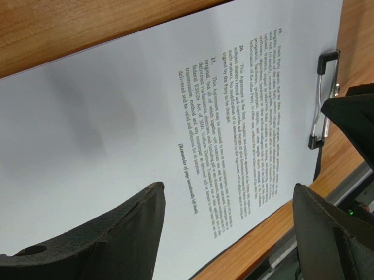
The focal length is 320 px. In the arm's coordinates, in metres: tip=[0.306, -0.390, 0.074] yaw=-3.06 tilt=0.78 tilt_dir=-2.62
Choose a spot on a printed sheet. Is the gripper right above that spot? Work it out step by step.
Printed sheet: at (94, 118)
Where the gripper would land: (160, 142)
Offset right in the picture ≈ -0.033 m
Offset up in the picture ≈ 0.027 m
Picture right, in the arm's axes = (cos(yaw), sin(yaw)) = (cos(-3.06), sin(-3.06)) = (-0.997, -0.082)
Picture up, in the arm's axes = (-sin(yaw), cos(yaw)) = (0.082, -0.997)
Move = offset right × picture right + offset up × picture up = -0.033 × (-0.997, -0.082) + 0.027 × (0.082, -0.997) = (0.035, -0.024) m
Target = tip + move = (0.306, -0.390) + (0.035, -0.024) = (0.341, -0.414) m
Distance to move = √(0.035² + (-0.024)²) = 0.042 m
Lined up (within 0.02 m)? 0.042 ≥ 0.02, so no
